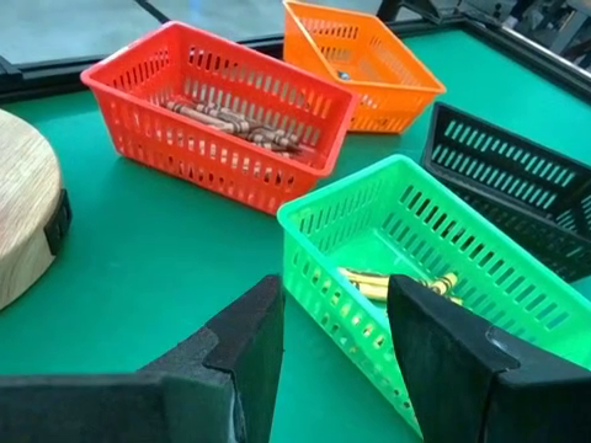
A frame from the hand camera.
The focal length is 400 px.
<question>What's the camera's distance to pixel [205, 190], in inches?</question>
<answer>about 10.8 inches</answer>
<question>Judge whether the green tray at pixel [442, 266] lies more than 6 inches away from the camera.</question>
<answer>yes</answer>
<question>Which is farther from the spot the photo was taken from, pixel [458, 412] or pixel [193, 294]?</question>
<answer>pixel [193, 294]</answer>
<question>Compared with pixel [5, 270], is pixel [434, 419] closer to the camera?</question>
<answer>yes</answer>
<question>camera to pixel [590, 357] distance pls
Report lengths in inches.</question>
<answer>about 7.5 inches</answer>
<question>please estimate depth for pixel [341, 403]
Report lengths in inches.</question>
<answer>about 7.9 inches</answer>
